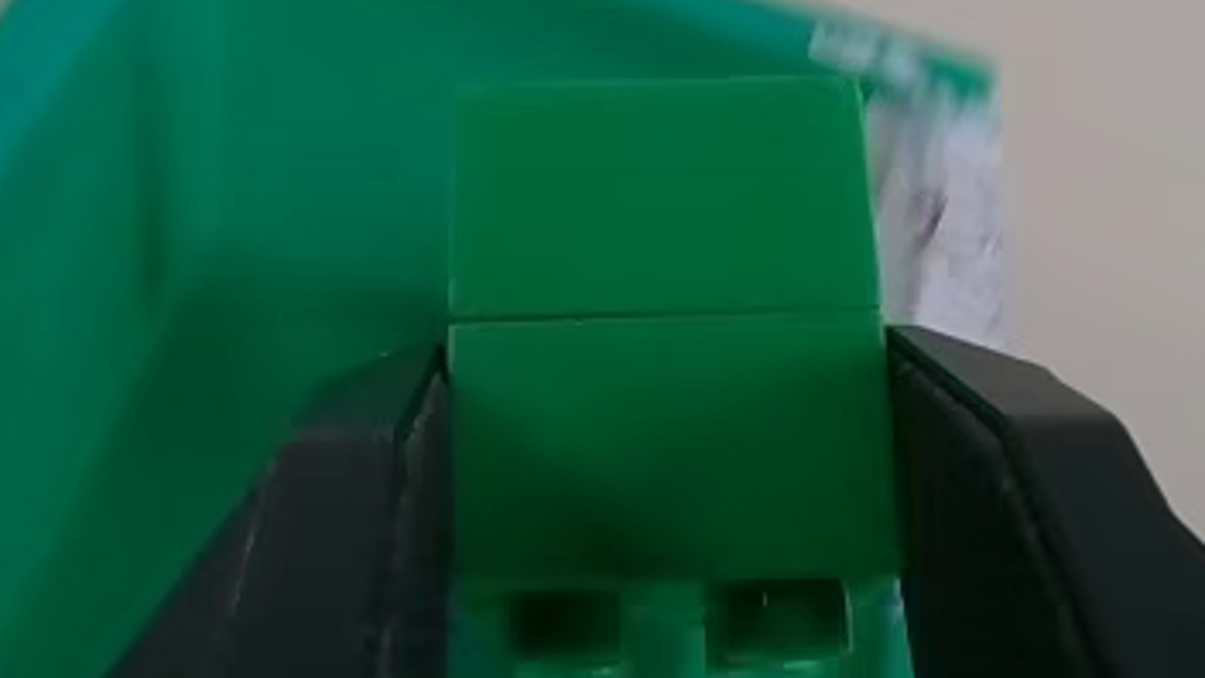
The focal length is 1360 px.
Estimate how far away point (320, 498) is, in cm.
7.1
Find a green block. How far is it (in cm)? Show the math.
Location: (713, 193)
Endpoints: (453, 204), (867, 192)
Span in the image = √((867 - 453)² + (204 - 192)²) = 414 px
True span ≈ 3.0 cm
Depth = focal length × true span / span in the image = 1360 × 3.0 / 414 = 9.9 cm
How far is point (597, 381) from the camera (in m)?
0.094
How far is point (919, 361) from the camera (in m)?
0.092
